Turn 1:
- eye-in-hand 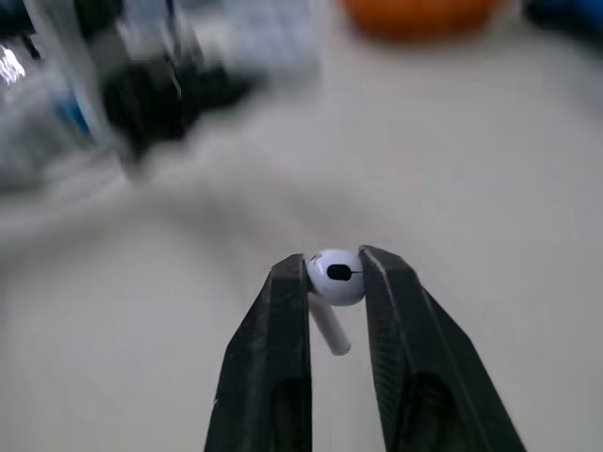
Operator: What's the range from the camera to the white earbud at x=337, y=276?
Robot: around 3.7 inches
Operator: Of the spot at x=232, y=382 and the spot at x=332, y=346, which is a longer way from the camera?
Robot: the spot at x=332, y=346
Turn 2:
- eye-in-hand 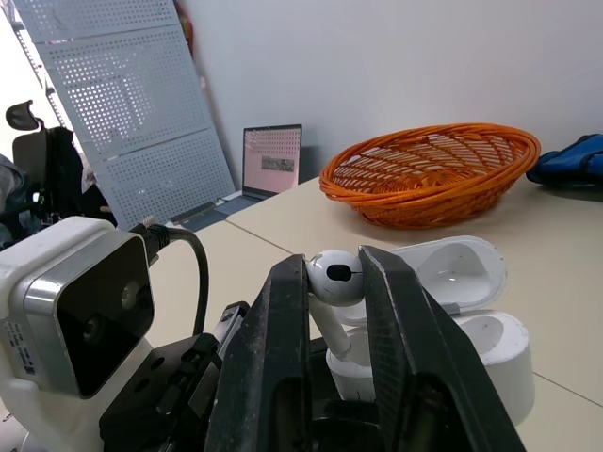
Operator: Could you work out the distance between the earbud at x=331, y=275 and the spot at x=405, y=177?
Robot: around 21.4 inches
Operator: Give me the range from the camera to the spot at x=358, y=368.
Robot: around 4.5 inches
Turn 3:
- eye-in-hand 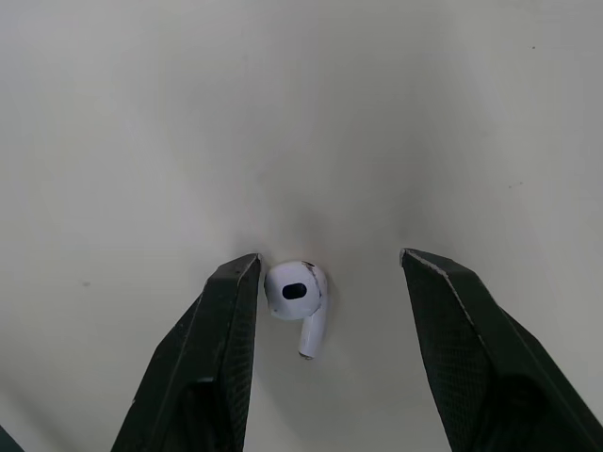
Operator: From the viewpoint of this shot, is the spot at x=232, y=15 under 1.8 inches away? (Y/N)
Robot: N
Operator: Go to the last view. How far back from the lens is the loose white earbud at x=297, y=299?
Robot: around 3.9 inches
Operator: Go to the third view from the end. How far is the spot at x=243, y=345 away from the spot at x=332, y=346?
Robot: around 2.2 inches
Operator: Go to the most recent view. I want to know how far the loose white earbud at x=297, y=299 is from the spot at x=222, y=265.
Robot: around 0.9 inches
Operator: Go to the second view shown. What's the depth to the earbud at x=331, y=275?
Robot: around 3.7 inches
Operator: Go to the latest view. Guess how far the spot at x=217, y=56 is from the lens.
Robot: around 3.5 inches
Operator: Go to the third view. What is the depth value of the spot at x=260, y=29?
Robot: around 3.5 inches
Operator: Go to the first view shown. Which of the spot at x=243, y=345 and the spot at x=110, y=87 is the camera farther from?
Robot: the spot at x=110, y=87
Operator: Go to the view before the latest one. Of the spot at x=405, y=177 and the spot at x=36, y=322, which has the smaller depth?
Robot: the spot at x=36, y=322
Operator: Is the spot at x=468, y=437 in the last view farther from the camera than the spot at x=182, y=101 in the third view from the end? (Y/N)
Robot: N
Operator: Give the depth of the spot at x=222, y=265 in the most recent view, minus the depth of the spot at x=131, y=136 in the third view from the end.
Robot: -5.8 inches
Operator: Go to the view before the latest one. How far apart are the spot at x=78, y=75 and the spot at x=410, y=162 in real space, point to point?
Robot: around 45.2 inches
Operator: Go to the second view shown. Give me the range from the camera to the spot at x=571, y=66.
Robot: around 19.0 inches
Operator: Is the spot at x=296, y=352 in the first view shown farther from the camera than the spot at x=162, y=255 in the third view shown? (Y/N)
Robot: N
